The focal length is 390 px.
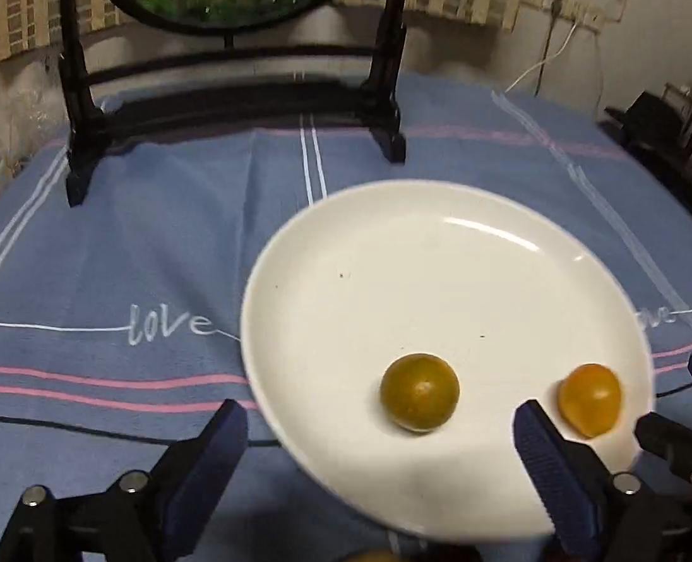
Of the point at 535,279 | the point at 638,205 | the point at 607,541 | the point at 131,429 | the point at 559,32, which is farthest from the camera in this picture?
the point at 559,32

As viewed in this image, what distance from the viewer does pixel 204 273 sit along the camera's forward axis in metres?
0.248

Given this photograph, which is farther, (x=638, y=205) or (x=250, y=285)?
(x=638, y=205)

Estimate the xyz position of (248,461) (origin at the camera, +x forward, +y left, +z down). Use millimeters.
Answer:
(170, 49, 86)

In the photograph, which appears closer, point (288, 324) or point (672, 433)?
point (672, 433)

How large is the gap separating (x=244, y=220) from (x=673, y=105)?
1.564m

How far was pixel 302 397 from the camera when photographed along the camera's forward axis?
0.607ft

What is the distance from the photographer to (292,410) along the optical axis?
6.83 inches

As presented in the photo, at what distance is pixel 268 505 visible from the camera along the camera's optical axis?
157 mm

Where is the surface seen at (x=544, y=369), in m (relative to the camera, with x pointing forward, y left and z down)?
(0.216, -0.124, 0.055)

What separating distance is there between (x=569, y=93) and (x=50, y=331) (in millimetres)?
1415

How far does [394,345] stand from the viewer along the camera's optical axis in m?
0.223

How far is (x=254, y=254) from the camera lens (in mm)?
268

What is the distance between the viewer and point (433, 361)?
0.579ft

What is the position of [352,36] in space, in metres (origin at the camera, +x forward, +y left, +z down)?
(0.887, -0.005, -0.649)

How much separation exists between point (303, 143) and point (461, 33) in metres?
0.822

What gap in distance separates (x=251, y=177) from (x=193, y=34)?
167mm

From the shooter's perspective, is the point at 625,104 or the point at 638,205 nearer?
the point at 638,205

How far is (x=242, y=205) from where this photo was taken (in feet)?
0.997

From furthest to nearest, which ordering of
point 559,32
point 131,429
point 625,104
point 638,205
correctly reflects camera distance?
1. point 625,104
2. point 559,32
3. point 638,205
4. point 131,429

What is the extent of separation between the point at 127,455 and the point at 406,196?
0.835ft

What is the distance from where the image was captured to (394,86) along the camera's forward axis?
38.7cm

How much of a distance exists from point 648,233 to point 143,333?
484 millimetres
